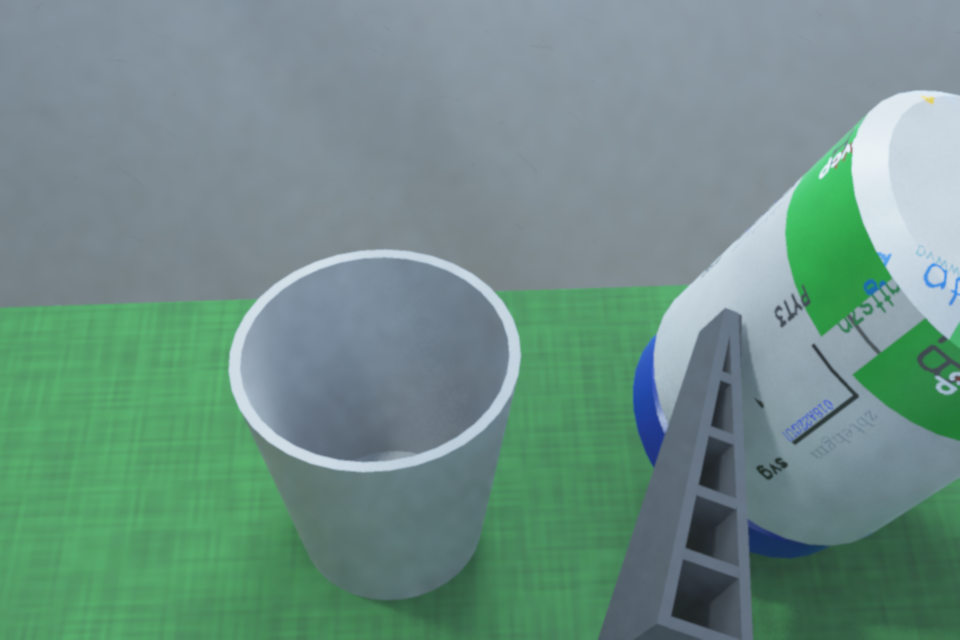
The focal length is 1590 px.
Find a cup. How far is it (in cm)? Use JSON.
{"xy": [380, 397], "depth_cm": 49.6}
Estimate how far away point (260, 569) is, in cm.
48.7
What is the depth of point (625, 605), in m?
0.360
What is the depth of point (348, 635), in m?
0.471
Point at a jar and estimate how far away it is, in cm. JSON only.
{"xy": [838, 334], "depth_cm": 38.6}
